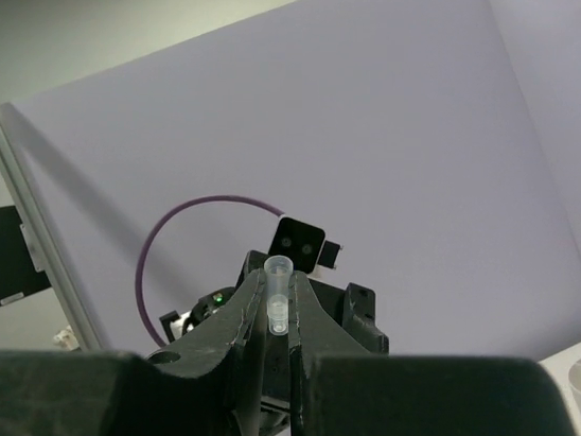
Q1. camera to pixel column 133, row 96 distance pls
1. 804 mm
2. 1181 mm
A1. 1. 804 mm

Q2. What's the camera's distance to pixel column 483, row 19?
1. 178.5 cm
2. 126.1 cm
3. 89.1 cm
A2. 3. 89.1 cm

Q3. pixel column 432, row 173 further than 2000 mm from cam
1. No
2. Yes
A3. 1. No

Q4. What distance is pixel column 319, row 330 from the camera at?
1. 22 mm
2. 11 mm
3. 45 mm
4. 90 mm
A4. 4. 90 mm

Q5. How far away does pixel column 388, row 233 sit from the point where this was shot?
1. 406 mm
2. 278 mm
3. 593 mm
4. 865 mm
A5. 4. 865 mm

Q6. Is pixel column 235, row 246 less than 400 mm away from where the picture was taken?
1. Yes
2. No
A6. 2. No

